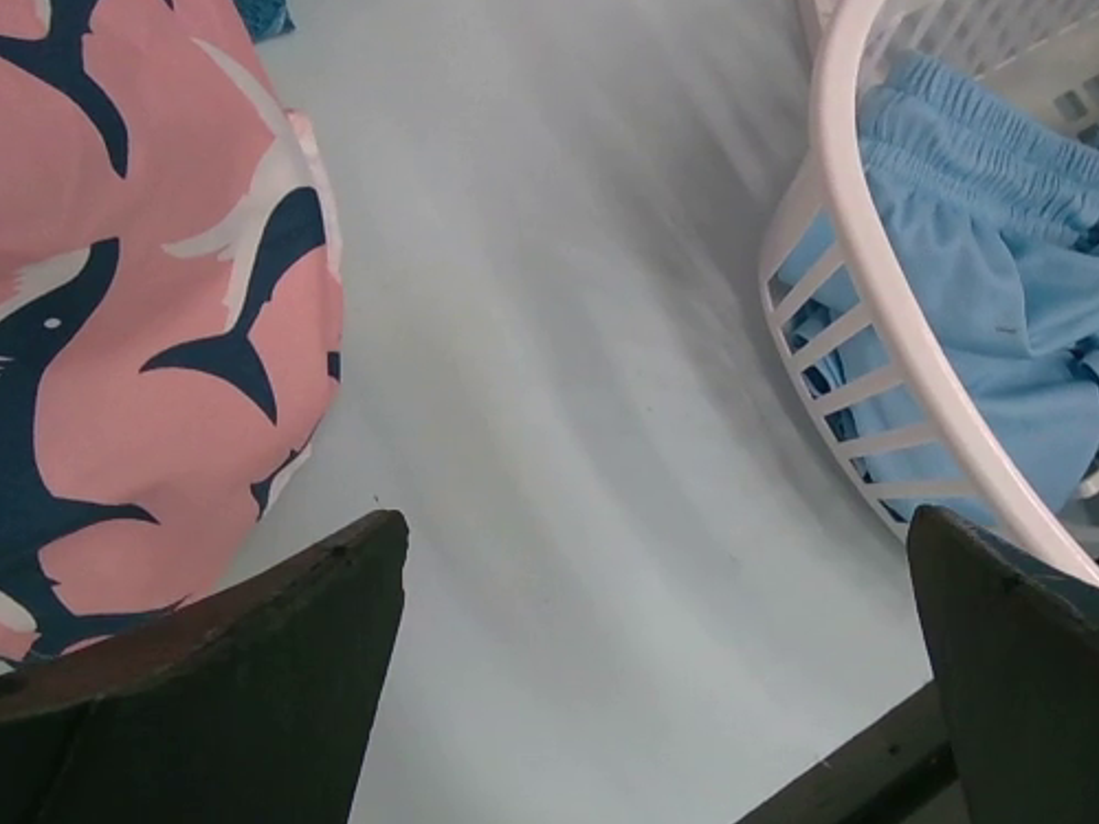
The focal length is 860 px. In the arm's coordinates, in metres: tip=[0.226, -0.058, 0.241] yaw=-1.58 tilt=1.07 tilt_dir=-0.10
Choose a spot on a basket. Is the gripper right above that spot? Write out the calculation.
Basket: pixel (1067, 1)
Going straight down, the gripper lands at: (577, 564)
Gap right in the picture ≈ 0.220 m
Gap up in the picture ≈ 0.255 m
Picture right, in the arm's axes = (cos(yaw), sin(yaw)) = (cos(-1.58), sin(-1.58)) = (-0.009, -1.000)
Picture up, in the arm's axes = (-sin(yaw), cos(yaw)) = (1.000, -0.009)
Move = gap right × picture right + gap up × picture up = 0.220 × (-0.009, -1.000) + 0.255 × (1.000, -0.009) = (0.253, -0.222) m
Goal = tip + move = (0.226, -0.058) + (0.253, -0.222) = (0.479, -0.280) m
Length of the move = √(0.253² + (-0.222)²) = 0.337 m
Lined up (within 0.02 m)? 0.337 ≥ 0.02, so no
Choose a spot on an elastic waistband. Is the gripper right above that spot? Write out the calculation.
Elastic waistband: pixel (935, 128)
Going straight down, the gripper lands at: (577, 564)
Gap right in the picture ≈ 0.123 m
Gap up in the picture ≈ 0.154 m
Picture right, in the arm's axes = (cos(yaw), sin(yaw)) = (cos(-1.58), sin(-1.58)) = (-0.009, -1.000)
Picture up, in the arm's axes = (-sin(yaw), cos(yaw)) = (1.000, -0.009)
Move = gap right × picture right + gap up × picture up = 0.123 × (-0.009, -1.000) + 0.154 × (1.000, -0.009) = (0.153, -0.124) m
Goal = tip + move = (0.226, -0.058) + (0.153, -0.124) = (0.379, -0.182) m
Length of the move = √(0.153² + (-0.124)²) = 0.197 m
Lined up (within 0.02 m)? 0.197 ≥ 0.02, so no
